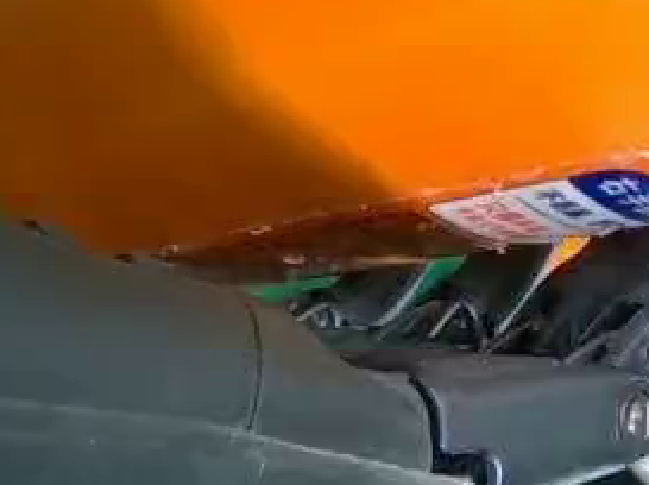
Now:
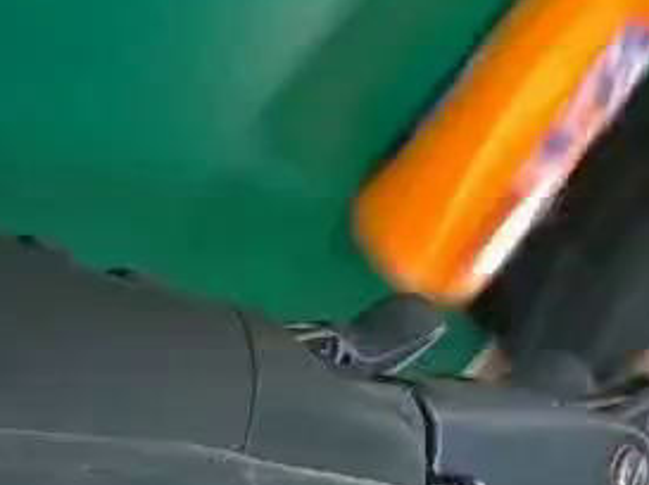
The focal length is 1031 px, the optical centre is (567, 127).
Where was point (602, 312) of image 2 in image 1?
out of view
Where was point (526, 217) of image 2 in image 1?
out of view
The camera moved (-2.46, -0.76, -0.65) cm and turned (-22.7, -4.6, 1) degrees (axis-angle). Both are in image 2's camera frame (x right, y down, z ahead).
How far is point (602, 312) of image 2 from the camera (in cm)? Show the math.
Match in image 1: out of view, so can't triangulate
Estimated depth ≈ 68.8 cm
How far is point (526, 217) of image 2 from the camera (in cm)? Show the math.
Match in image 1: out of view, so can't triangulate
Estimated depth ≈ 53.7 cm
